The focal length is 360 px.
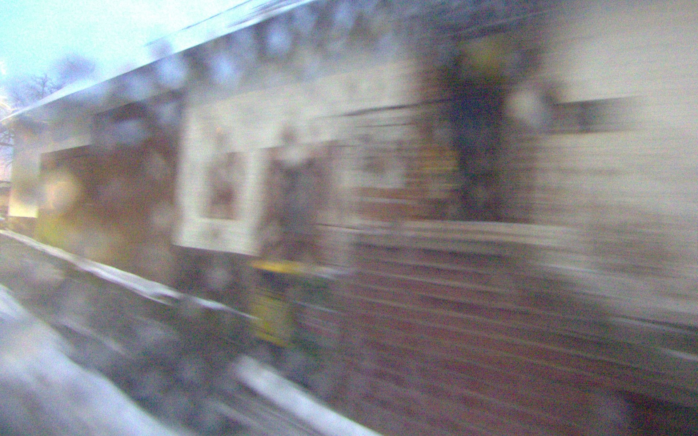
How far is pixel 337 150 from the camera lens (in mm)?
4223

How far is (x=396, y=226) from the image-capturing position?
251 cm

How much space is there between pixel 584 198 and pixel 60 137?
10.8 meters

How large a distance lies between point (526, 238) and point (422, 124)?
1.43 meters

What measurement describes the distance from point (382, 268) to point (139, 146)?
6.26m

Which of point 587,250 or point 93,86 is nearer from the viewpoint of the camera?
point 587,250

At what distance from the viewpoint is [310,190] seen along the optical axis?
15.3 ft

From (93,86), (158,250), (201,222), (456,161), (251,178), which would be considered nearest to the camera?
(456,161)

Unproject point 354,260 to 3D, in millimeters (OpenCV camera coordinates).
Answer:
(27, 222, 2552)

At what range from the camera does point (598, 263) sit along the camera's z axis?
2.81 m

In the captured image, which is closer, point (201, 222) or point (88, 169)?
point (201, 222)

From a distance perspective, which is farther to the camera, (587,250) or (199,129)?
(199,129)

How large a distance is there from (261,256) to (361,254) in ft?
8.61

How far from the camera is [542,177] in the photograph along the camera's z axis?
3.05 m

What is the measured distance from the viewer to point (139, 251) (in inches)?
262

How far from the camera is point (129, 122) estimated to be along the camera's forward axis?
22.9 feet

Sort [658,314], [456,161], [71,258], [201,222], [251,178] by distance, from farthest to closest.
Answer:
1. [71,258]
2. [201,222]
3. [251,178]
4. [456,161]
5. [658,314]

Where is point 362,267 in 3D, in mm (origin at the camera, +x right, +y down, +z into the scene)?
(84, 270, 2509)

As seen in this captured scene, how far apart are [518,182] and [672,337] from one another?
1.61m

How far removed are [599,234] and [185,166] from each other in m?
5.66

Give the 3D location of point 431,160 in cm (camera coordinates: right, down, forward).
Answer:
(85, -68, 376)

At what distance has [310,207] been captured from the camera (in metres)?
4.76

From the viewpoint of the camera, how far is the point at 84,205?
7880mm
